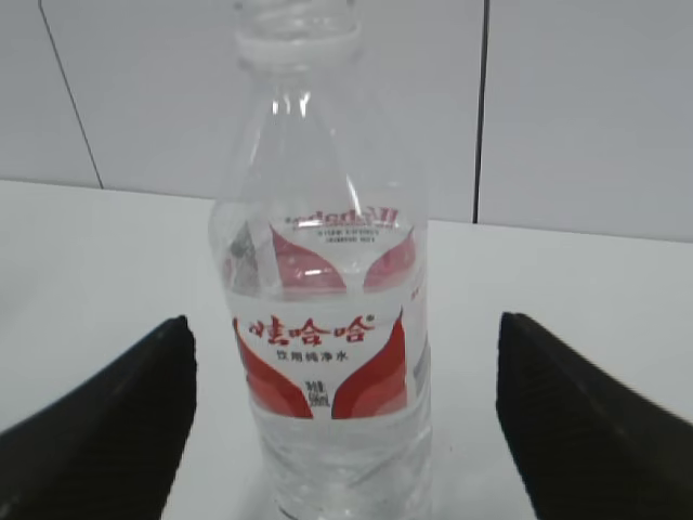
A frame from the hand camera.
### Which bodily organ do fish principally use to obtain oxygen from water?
Fish principally use their gills to obtain oxygen from water.

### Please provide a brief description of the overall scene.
A clear plastic bottle with a red-and-white label bearing Chinese characters stands upright on a white surface. Two dark gripper fingers are visible on either side of it, and pale panels with dark seams form the background.

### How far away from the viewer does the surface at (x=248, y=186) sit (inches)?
It's about 19.8 inches away.

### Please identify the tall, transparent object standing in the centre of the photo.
A plastic water bottle

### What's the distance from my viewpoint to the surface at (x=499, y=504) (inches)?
9.5 inches.

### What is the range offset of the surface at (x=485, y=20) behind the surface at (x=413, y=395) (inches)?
Approximately 7.8 inches.

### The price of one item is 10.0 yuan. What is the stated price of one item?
10.0 yuan

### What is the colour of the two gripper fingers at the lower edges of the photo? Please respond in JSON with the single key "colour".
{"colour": "black"}

